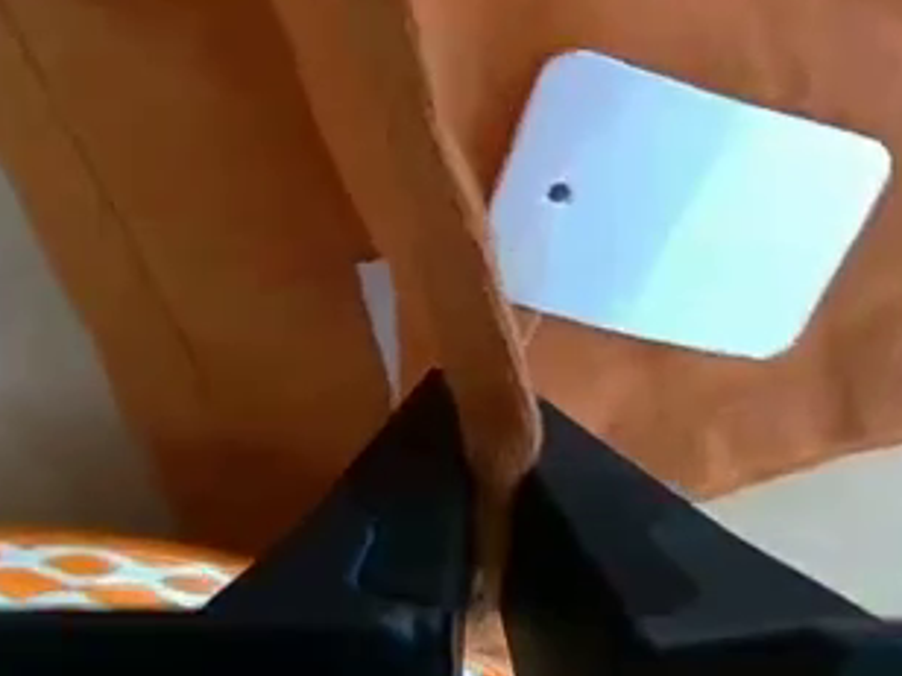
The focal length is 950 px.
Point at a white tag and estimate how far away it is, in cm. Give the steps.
Location: (686, 197)
Edges: (644, 336), (719, 93)
Apparent size = sqrt((719 - 644)^2 + (336 - 93)^2) = 254 px
Actual size: about 3.6 cm
Distance = focal length * actual size / apparent size = 950 * 3.6 / 254 = 13.5 cm
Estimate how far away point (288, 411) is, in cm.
13.9
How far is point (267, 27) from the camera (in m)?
0.118
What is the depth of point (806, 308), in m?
0.138
